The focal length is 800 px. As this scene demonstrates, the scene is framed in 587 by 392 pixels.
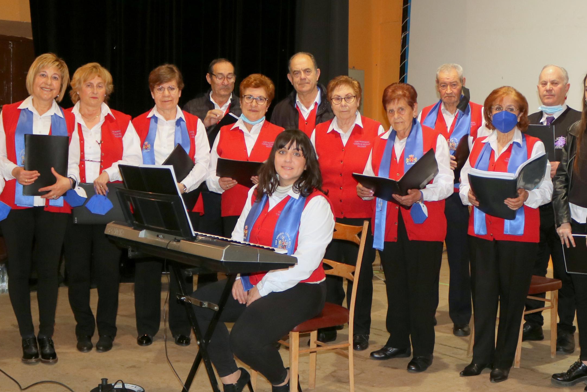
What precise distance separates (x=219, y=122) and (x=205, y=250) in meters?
2.43

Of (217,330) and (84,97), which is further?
(84,97)

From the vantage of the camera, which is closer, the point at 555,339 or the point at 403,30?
the point at 555,339

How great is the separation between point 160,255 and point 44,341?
170 cm

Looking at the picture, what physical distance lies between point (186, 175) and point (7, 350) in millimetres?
1403

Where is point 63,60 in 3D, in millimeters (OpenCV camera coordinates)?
(-1664, -983, 5985)

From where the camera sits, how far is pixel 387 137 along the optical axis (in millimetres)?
4366

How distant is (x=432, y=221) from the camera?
4.15 m

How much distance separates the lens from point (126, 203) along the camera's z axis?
3234 millimetres

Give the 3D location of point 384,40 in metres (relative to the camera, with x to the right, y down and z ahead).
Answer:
(0.98, -1.67, 8.58)

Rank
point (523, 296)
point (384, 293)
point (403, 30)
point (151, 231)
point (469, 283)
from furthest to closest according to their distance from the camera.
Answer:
point (403, 30), point (384, 293), point (469, 283), point (523, 296), point (151, 231)

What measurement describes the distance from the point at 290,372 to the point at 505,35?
15.4ft

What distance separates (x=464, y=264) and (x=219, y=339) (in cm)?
214

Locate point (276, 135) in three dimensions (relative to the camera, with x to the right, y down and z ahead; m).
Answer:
(-0.09, -0.32, 4.32)

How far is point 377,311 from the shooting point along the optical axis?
572 centimetres

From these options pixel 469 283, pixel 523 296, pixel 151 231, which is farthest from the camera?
pixel 469 283

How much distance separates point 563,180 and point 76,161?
2576 millimetres

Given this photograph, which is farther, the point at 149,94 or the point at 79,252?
the point at 149,94

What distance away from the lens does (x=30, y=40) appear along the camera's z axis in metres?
6.50

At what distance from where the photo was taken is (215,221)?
16.2 feet

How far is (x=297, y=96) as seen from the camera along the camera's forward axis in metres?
5.12

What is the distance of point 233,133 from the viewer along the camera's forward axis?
15.3ft

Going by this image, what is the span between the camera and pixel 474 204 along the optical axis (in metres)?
3.86
